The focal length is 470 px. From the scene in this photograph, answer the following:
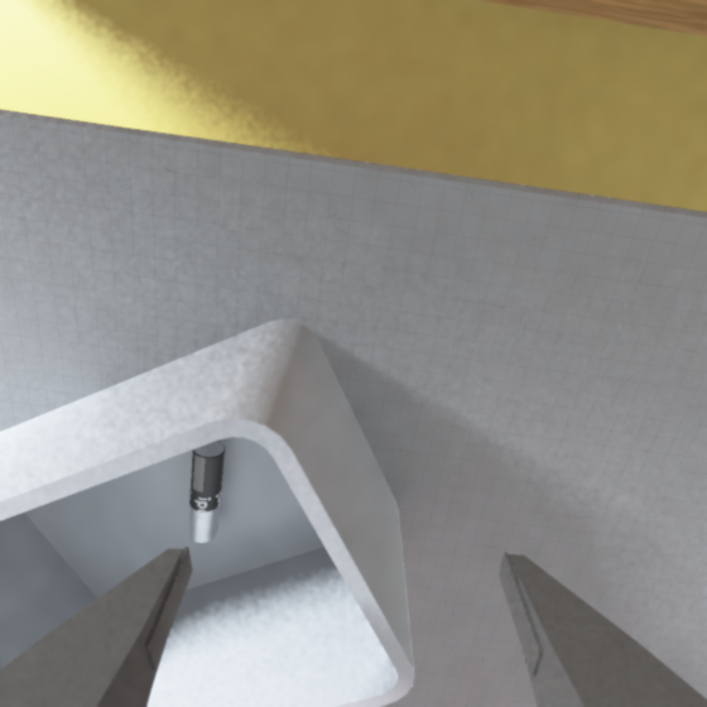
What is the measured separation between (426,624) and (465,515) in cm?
8.0

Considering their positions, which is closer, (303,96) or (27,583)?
(27,583)

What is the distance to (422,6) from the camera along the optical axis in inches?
29.24

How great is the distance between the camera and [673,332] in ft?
0.657

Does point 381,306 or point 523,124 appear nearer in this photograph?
point 381,306

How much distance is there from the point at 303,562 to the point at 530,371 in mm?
147

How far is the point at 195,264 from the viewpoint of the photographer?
0.193m

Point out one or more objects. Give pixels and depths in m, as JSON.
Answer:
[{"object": "bin", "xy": [264, 549], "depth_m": 0.247}, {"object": "battery", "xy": [206, 491], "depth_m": 0.216}]

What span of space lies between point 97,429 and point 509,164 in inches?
32.92

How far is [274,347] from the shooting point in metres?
0.172

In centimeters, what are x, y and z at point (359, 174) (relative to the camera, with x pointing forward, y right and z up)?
(17.9, 0.2, 6.8)

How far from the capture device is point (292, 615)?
214mm

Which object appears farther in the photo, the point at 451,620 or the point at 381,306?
the point at 451,620

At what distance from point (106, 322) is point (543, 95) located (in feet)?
2.723

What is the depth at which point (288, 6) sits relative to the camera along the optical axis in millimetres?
746

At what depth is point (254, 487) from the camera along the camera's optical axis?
23.2cm

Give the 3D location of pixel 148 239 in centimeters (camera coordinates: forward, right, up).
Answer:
(19.0, -8.2, 4.6)

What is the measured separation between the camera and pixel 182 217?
18.6 cm
